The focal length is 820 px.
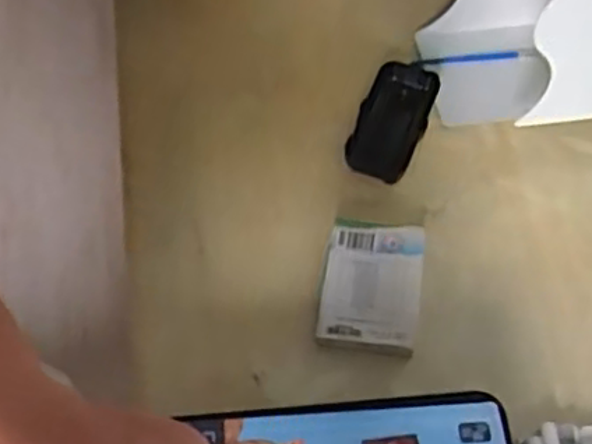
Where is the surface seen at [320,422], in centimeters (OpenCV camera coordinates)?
(1.4, 11.5, 45.9)

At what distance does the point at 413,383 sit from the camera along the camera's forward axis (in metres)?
0.569

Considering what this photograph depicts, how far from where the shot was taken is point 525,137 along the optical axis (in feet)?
2.251

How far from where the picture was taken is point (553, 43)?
1.929ft

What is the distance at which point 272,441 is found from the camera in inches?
17.73

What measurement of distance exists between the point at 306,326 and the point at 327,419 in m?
0.139

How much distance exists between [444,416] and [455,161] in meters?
0.270

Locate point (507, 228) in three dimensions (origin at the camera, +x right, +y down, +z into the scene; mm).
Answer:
(167, 6, 646)

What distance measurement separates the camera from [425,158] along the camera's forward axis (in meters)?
0.673

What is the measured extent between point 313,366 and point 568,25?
0.952ft

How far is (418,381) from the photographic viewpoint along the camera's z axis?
22.38 inches

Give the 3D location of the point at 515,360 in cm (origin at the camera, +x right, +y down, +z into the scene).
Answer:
(15.7, 9.9, 57.2)

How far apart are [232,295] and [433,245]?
0.159 meters

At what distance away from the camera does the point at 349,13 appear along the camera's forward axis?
0.806m

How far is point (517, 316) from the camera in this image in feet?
1.954

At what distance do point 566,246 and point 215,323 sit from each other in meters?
0.276

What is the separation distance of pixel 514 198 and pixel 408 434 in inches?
10.96

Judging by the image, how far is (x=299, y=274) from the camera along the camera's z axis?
0.621m
